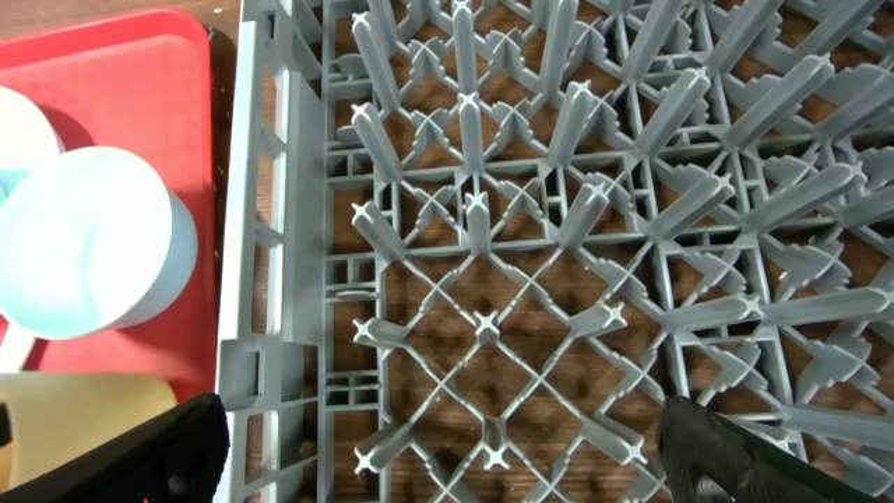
Where does the red tray located at (113, 74) sit relative to the end effector, in its frame, along all three axes in cm? Number only. Count right and up and forward as positive. -26.1, 5.0, 30.4
